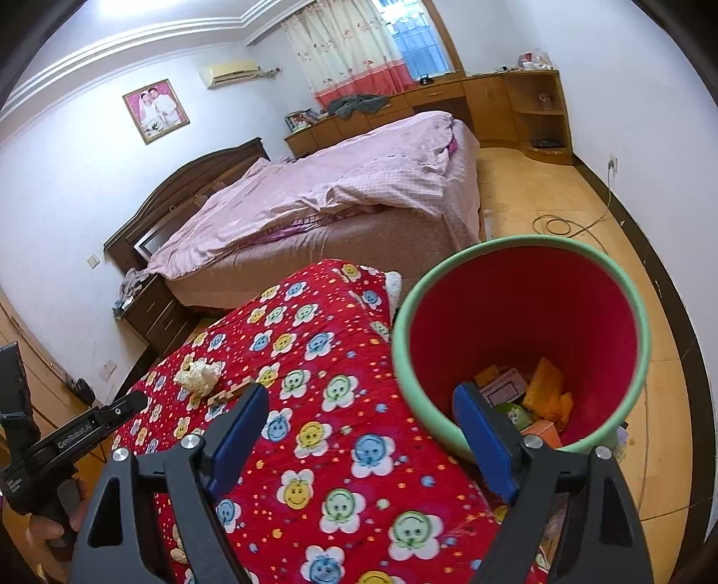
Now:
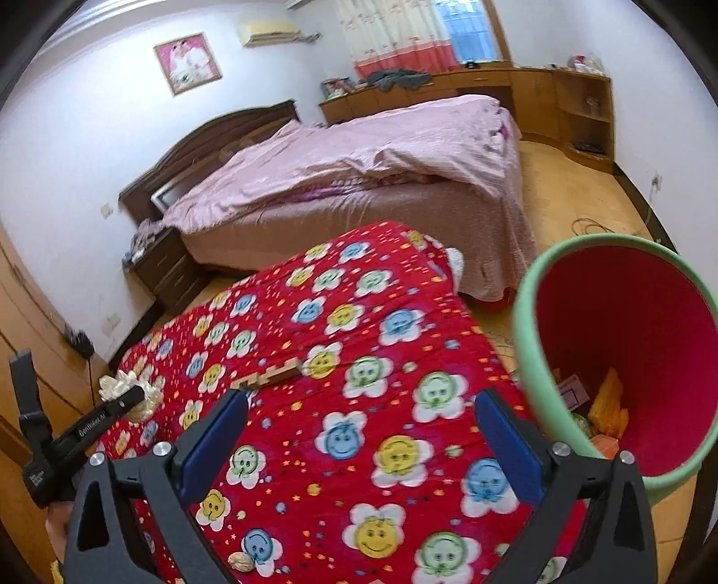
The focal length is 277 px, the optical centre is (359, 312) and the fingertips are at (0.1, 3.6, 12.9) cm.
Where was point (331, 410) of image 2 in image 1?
[271, 409]
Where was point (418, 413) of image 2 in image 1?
[324, 405]
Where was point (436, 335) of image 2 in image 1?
[341, 349]
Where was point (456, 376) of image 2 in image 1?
[351, 376]
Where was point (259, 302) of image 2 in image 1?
[228, 338]
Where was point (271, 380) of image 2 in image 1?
[234, 394]
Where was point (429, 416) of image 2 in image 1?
[331, 407]
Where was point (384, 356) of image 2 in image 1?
[306, 368]
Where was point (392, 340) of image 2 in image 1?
[312, 356]
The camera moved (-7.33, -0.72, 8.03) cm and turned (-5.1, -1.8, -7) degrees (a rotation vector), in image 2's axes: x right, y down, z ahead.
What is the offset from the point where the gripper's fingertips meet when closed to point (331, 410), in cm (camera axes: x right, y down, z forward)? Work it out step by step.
Same point in image 1: (271, 409)
Lens distortion: too large to triangulate
Depth by eye ≈ 19.7 cm
Right of the camera ≈ -2.1 cm
Down from the camera ≈ 7.4 cm
Offset = (right, down, depth) - fingertips = (-2.1, 7.4, 19.7) - (0.1, 3.6, 12.9) = (-2.2, 3.8, 6.8) cm
Between the fingers? no
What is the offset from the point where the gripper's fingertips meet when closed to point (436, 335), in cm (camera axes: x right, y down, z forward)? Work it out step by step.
Same point in image 1: (341, 349)
Lens distortion: small
With the camera's turn undone = (341, 349) rotated by (5.1, 1.8, 7) degrees = (347, 322)
Parallax in x = 347 - 436 = -89 px
Pixels from centre = 347 - 359 = -12 px
Depth = (focal length * move right - pixels from centre * move ahead) / parallax = (277 * (-7.33) - (-12) * 8.03) / (-89) = (-2030.41 - (-96.36)) / (-89) = -1934.05 / (-89) = 21.7 cm
Right of the camera ≈ 6.2 cm
Down from the camera ≈ 1.9 cm
Offset = (right, down, depth) - fingertips = (6.2, 1.9, 21.7) - (0.1, 3.6, 12.9) = (6.1, -1.7, 8.8) cm
Between the fingers? no
